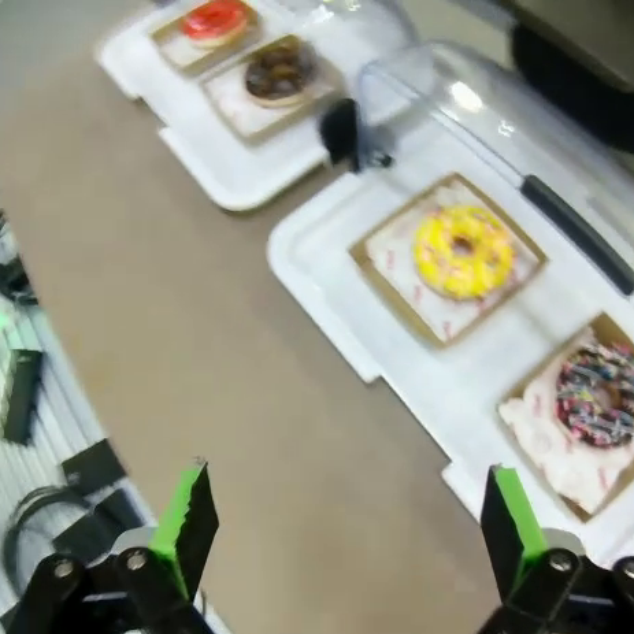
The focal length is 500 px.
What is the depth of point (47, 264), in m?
0.550
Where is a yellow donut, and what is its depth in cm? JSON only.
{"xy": [464, 256], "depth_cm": 44.5}
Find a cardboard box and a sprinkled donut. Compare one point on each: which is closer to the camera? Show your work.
Cardboard box: at (395, 297), depth ≈ 46.4 cm
Sprinkled donut: at (604, 393), depth ≈ 37.9 cm
Depths: 37.9 < 46.4
Answer: sprinkled donut
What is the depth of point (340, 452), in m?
0.439
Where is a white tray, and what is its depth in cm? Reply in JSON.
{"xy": [452, 386], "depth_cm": 43.8}
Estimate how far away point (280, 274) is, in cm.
46.8
